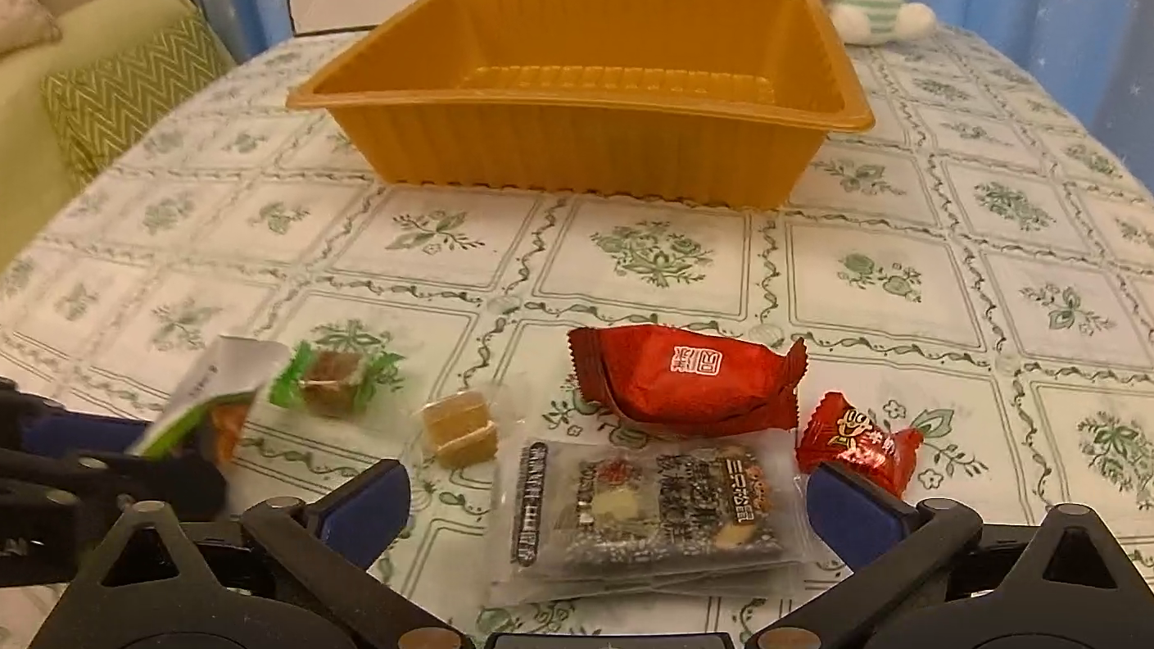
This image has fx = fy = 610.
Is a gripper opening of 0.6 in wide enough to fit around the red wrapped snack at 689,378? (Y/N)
N
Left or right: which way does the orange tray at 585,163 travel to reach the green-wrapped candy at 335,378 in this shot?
left
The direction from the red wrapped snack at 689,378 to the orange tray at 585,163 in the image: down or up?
up
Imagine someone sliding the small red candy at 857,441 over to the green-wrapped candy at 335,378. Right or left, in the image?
left
